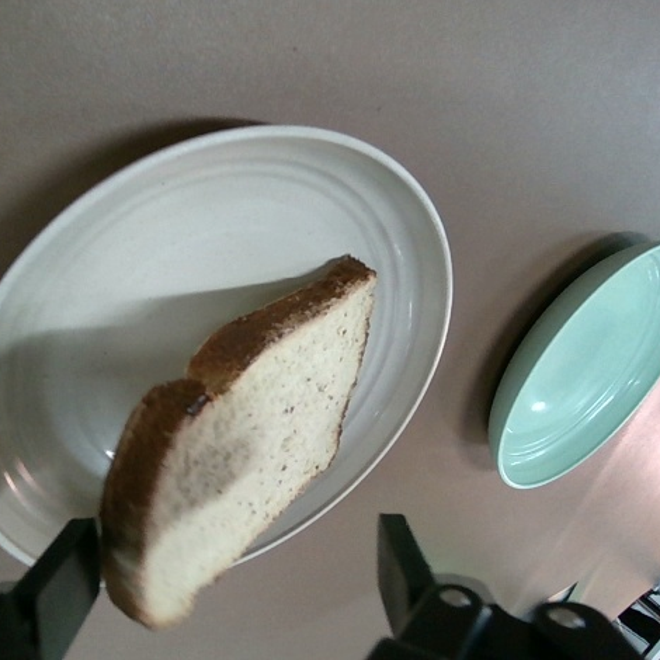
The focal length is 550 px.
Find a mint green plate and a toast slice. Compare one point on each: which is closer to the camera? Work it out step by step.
Mint green plate: at (601, 363), depth ≈ 41.1 cm
Toast slice: at (245, 436), depth ≈ 16.8 cm
Compare the depths: 16.8 < 41.1
Closer to the camera: toast slice
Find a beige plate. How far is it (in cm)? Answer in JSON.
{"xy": [174, 239], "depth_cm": 18.1}
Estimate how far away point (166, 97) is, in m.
0.17
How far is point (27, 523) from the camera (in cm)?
19.4
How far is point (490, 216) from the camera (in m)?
0.27
